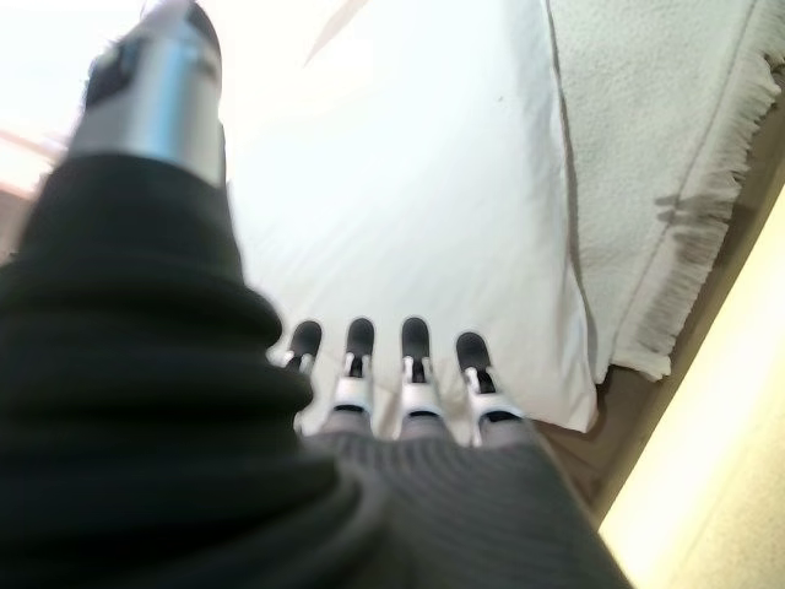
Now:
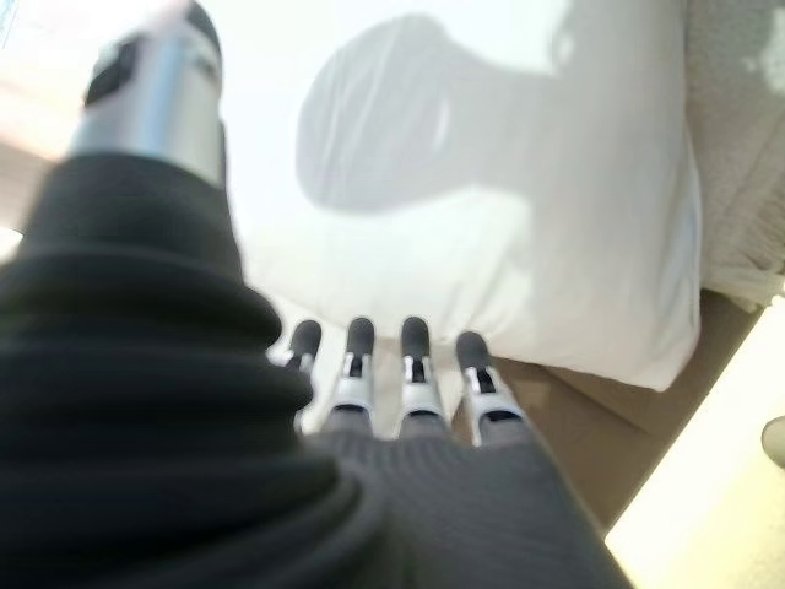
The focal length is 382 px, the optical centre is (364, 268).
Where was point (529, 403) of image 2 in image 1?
hidden
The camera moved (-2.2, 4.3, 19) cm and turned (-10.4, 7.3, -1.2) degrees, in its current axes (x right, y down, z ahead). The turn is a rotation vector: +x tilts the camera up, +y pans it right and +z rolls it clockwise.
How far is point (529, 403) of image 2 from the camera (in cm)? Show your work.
In image 1: hidden, so can't triangulate
Estimated depth ≈ 36.5 cm
